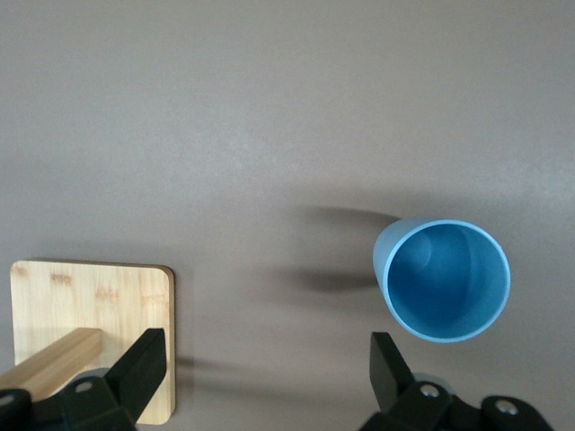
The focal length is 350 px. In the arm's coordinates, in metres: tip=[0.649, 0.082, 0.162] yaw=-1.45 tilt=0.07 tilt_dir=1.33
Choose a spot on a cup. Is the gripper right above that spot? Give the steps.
Cup: pixel (442, 269)
Where the gripper would land: (291, 273)
Gap right in the image ≈ 0.132 m
Gap up in the image ≈ 0.008 m
Image right, in the arm's axes = (cos(yaw), sin(yaw)) = (cos(-1.45), sin(-1.45)) = (0.121, -0.993)
Image up, in the arm's axes = (-sin(yaw), cos(yaw)) = (0.993, 0.121)
Move = gap right × image right + gap up × image up = 0.132 × (0.121, -0.993) + 0.008 × (0.993, 0.121) = (0.024, -0.130) m
New position = tip + move = (0.649, 0.082) + (0.024, -0.130) = (0.673, -0.048) m
Length of the move = √(0.024² + (-0.130)²) = 0.132 m
Lined up (within 0.02 m)? 0.132 ≥ 0.02, so no
